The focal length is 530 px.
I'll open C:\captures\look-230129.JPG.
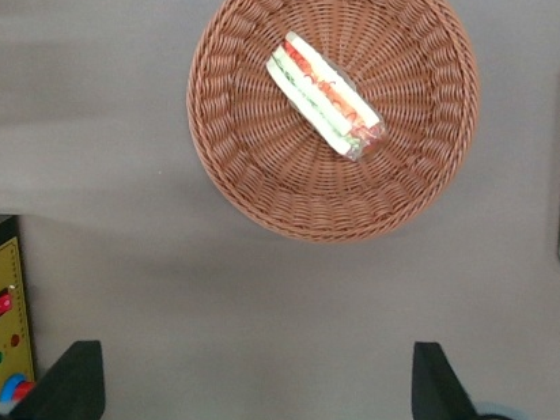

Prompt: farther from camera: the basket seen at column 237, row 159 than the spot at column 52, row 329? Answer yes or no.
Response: No

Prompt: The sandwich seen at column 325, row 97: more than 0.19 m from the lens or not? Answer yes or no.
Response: Yes

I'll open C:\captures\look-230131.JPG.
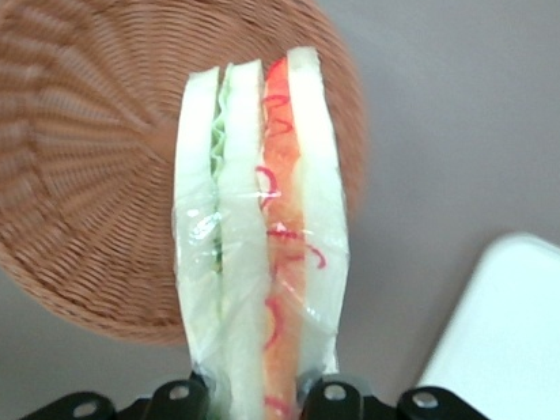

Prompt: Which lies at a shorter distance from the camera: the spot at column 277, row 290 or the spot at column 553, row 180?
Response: spot at column 277, row 290

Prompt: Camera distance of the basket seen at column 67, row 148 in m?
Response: 0.418

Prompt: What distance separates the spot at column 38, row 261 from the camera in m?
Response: 0.404

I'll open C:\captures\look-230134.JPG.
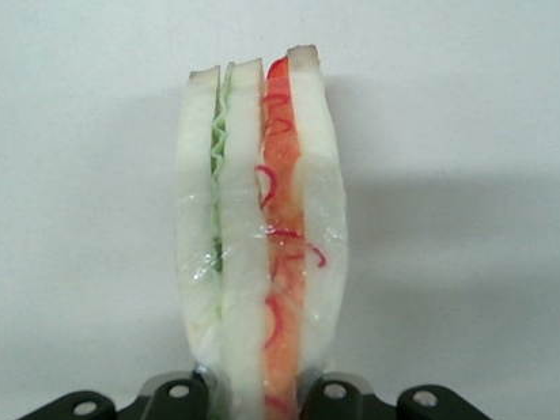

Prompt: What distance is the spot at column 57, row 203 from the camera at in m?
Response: 0.251

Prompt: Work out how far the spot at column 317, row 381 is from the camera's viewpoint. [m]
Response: 0.126

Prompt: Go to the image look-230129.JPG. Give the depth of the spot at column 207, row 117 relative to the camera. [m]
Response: 0.546

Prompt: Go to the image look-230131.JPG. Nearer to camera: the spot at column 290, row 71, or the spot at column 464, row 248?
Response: spot at column 290, row 71

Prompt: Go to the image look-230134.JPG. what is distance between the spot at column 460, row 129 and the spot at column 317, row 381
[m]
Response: 0.156

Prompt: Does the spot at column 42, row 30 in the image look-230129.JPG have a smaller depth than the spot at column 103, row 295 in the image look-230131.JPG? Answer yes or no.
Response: No

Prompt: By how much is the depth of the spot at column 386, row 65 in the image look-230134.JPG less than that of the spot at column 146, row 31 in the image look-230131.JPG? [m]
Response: 0.165

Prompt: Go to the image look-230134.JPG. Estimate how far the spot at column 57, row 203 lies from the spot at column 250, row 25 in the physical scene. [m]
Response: 0.122

